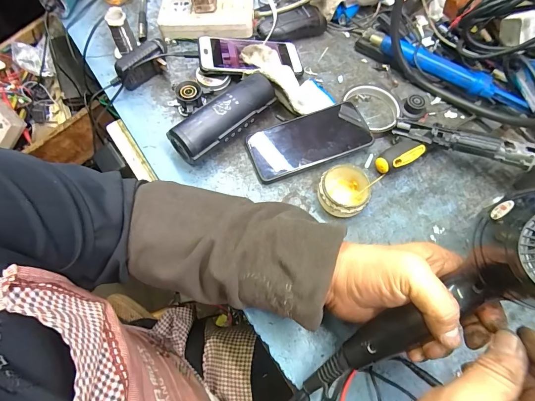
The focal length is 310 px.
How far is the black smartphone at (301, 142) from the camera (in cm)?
41.9
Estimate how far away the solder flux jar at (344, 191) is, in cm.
38.5
